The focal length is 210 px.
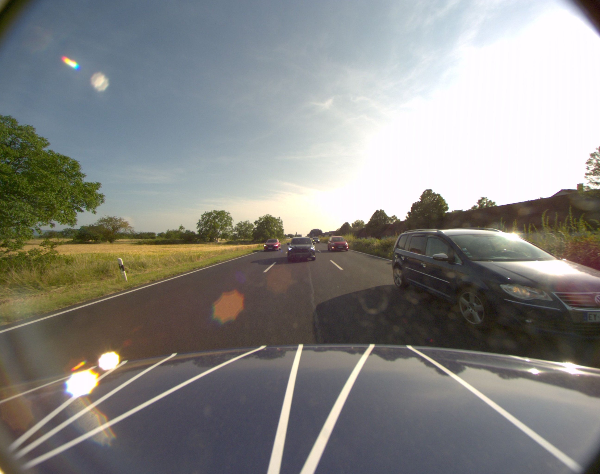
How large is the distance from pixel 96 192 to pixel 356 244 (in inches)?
1012

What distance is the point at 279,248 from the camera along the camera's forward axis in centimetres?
2605

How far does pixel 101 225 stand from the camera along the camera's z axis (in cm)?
6084

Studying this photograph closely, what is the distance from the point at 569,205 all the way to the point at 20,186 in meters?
45.2

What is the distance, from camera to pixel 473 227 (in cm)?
3252

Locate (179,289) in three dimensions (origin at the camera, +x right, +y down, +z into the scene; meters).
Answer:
(-4.24, 1.75, 7.36)

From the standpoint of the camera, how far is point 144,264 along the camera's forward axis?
1312 centimetres

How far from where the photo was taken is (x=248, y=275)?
378 inches

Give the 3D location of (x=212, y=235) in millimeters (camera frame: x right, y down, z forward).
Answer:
(-27140, -1034, 64613)

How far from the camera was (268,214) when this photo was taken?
6389 centimetres

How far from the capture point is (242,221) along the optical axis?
75.5m

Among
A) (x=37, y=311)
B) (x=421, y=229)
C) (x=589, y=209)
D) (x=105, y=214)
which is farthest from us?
(x=105, y=214)

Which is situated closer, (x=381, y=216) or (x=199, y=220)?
(x=199, y=220)

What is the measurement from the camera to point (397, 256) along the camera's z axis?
5.88 m

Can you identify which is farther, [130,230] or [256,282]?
[130,230]

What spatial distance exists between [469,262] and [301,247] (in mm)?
10997

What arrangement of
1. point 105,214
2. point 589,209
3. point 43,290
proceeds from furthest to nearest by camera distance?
point 105,214
point 589,209
point 43,290

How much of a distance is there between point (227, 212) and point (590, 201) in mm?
68035

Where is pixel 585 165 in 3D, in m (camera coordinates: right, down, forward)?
(23.47, -6.13, 17.42)

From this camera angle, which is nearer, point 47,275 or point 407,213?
point 47,275

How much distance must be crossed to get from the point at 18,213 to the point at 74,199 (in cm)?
520

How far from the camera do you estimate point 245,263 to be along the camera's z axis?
14.2 m

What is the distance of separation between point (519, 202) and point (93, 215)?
163ft
